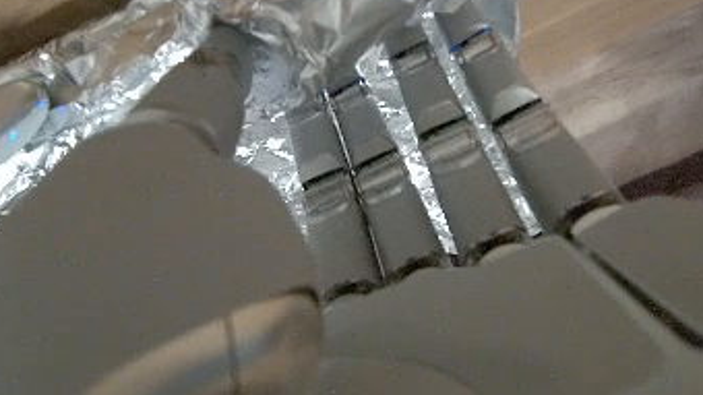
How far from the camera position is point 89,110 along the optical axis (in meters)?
0.151

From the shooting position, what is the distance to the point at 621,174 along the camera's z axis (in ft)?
1.581

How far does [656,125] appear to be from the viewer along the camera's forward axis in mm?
464

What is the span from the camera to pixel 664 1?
1.299 ft

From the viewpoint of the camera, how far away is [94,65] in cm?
14.5

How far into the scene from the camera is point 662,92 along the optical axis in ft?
1.510

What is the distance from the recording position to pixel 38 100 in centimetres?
14.7

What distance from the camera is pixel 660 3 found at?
0.396 metres
